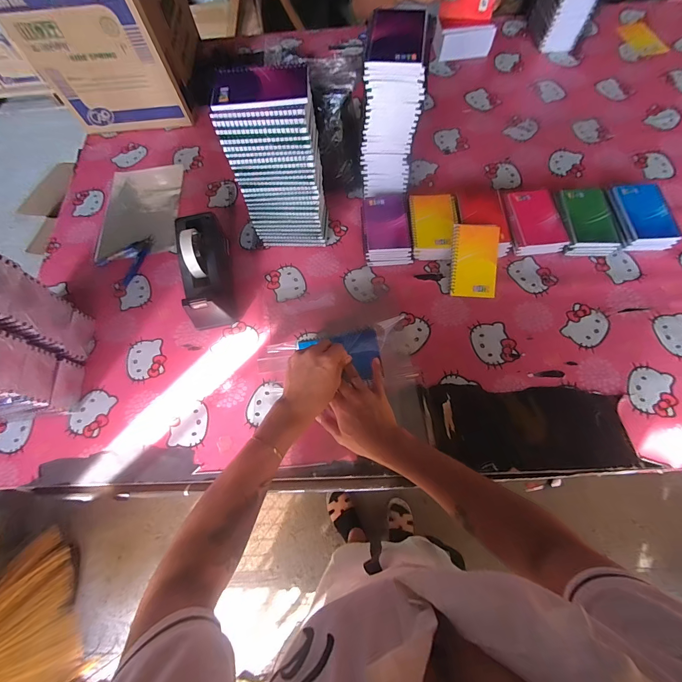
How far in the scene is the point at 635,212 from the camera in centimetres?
65.3

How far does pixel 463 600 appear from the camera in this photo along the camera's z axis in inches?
9.54

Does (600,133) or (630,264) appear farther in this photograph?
(600,133)

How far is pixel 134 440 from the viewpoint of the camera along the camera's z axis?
1.870 ft

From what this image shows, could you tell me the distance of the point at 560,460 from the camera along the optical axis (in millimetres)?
531

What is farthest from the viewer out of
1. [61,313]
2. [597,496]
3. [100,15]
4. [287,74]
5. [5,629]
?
[597,496]

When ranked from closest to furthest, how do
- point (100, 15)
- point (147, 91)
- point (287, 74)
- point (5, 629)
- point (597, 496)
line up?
point (287, 74) → point (100, 15) → point (147, 91) → point (5, 629) → point (597, 496)

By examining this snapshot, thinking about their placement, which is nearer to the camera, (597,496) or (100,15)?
(100,15)

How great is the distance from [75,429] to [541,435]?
0.793 meters

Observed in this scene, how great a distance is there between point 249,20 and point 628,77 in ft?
6.661

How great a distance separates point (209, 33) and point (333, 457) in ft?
7.736

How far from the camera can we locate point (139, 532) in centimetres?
131.2

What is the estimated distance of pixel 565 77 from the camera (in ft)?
2.837

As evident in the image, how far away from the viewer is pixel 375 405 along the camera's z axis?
0.483m

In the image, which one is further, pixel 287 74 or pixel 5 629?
pixel 5 629

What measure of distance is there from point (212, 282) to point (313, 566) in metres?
1.183

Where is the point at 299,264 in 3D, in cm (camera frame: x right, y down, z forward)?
(-8.5, -15.7, 68.4)

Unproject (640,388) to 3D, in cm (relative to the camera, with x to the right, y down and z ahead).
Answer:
(50.4, 8.0, 57.0)

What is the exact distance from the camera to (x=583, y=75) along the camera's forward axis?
33.99 inches

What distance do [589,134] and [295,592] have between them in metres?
1.679

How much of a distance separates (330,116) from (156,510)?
1.502m

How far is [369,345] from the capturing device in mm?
547

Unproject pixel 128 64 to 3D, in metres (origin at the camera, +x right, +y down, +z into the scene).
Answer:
(-0.474, -0.616, 0.730)
